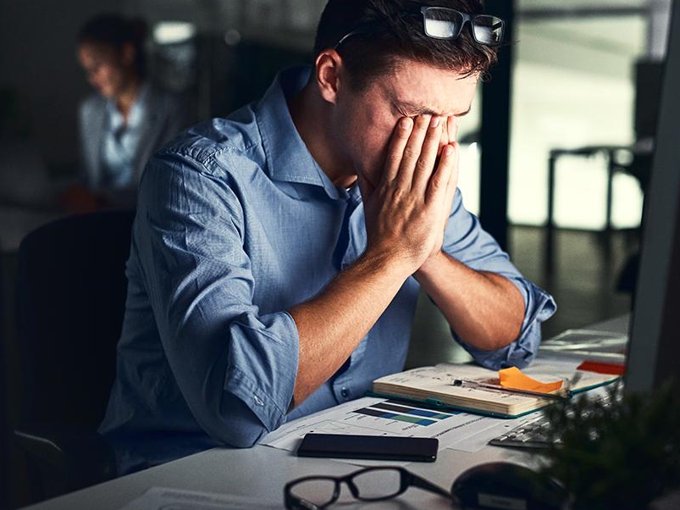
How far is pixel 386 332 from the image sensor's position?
1.68 m

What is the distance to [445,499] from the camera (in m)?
0.99

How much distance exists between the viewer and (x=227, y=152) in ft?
4.82

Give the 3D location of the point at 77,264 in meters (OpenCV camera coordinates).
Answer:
(-0.41, 0.02, 1.57)

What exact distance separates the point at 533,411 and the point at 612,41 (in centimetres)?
1099

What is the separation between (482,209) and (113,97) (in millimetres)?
1696

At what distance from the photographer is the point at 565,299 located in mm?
6591

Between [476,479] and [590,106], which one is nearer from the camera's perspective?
[476,479]

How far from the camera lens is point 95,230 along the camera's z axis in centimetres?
161

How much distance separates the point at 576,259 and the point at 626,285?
4955mm

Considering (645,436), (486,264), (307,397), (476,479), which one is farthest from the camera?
(486,264)

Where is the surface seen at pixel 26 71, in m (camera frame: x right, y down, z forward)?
(-1.71, -1.00, 5.47)

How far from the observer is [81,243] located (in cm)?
158

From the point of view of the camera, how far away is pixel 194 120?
628 cm

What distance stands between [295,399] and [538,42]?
35.6ft

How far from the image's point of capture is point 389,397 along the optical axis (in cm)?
142

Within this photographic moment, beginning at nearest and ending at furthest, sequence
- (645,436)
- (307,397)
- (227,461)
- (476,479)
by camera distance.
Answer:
(645,436) → (476,479) → (227,461) → (307,397)

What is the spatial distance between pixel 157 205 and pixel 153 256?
8 centimetres

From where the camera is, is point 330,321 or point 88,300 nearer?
point 330,321

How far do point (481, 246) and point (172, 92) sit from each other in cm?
255

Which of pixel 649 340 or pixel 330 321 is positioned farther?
pixel 330 321

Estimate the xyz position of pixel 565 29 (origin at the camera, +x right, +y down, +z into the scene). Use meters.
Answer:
(2.64, -2.65, 11.72)

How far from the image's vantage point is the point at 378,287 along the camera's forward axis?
137cm
